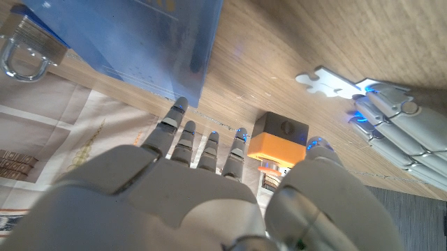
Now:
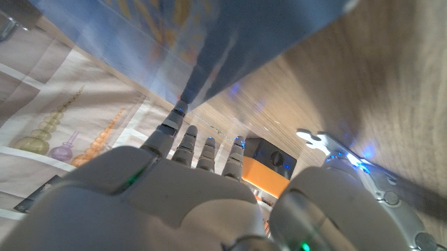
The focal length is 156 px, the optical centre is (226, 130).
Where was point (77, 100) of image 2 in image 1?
[100, 133]
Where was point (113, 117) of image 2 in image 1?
[133, 141]
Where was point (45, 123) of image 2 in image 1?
[77, 157]
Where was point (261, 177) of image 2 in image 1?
[276, 148]
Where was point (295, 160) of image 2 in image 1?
[307, 125]
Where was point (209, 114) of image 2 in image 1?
[215, 107]
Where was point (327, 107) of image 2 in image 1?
[306, 26]
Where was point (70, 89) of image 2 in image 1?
[94, 124]
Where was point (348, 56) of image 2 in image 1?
out of view
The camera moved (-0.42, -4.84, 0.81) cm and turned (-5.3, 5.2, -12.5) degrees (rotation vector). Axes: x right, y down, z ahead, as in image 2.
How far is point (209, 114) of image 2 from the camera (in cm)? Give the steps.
Match in image 1: (215, 107)
Lens distortion: small
Corrected for the turn = (215, 107) rotated by (5.3, -5.2, 12.5) degrees = (207, 88)
Shift in y = 88 − 114 = -26 px
Pixels from centre = 88 − 130 = -42 px
Depth = (focal length × move down − pixels from centre × move ahead) / shift = (156 × (-4.84) − (-42) × 0.81) / (-26) = (-755.04 − (-34.02)) / (-26) = -721.02 / (-26) = 27.7 cm
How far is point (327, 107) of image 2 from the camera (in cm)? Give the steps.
Match in image 1: (306, 26)
Lens distortion: small, but non-square pixels can throw off triangulation
Depth by eye ≈ 9.6 cm
